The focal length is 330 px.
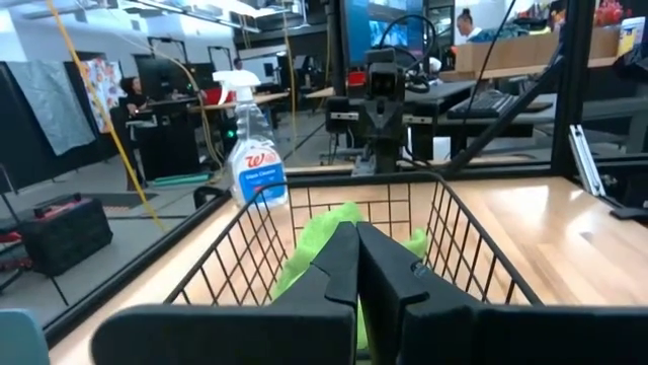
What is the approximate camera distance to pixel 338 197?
0.702m

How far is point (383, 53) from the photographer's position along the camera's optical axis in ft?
1.901

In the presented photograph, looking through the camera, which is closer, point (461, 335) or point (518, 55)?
point (461, 335)

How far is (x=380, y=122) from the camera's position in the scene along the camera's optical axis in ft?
1.778

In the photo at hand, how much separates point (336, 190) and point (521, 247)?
1.283 feet

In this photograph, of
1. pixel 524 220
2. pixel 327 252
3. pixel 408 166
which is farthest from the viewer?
pixel 408 166

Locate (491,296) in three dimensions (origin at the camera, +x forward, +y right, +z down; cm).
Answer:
(36.6, 18.5, 12.4)

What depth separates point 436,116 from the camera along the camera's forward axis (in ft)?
1.820

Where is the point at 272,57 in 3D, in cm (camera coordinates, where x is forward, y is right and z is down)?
(542.3, -89.1, -212.4)

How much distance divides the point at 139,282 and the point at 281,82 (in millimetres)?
5352

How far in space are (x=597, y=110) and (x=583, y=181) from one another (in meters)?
2.148

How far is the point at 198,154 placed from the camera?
4.274 metres

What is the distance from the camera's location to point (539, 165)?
2.350ft

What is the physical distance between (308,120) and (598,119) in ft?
13.699

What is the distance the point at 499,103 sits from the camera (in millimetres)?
1080

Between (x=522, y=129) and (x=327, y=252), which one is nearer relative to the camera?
(x=327, y=252)

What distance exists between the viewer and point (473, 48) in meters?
2.150
